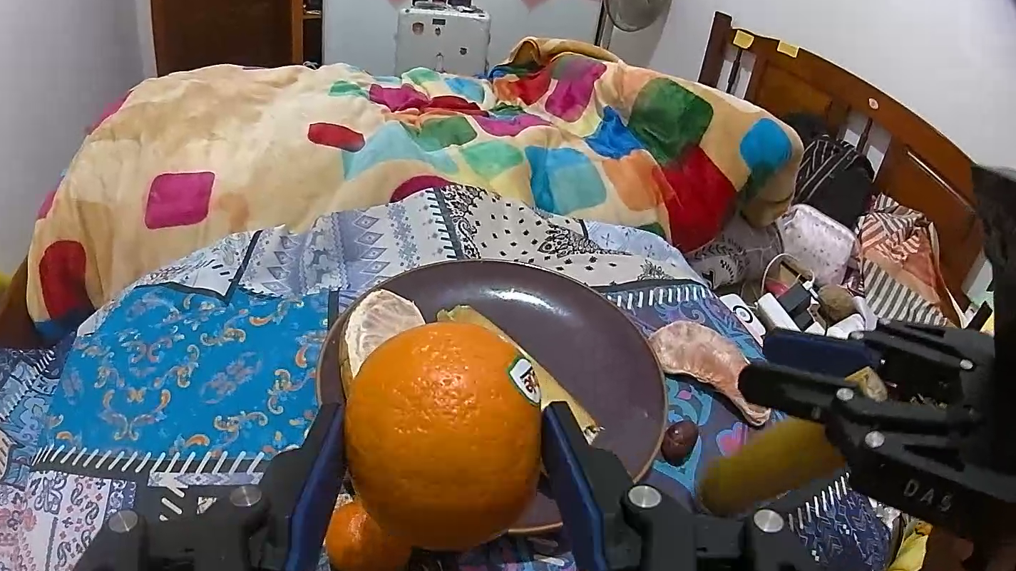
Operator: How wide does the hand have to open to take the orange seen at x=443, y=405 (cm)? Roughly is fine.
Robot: Something like 5cm.
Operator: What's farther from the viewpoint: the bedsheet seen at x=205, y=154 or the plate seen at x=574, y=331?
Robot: My answer is the bedsheet.
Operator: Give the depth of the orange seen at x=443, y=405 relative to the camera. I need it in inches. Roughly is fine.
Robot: Roughly 4in.
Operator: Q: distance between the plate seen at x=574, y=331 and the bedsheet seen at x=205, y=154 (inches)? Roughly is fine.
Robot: I'd say 20in.
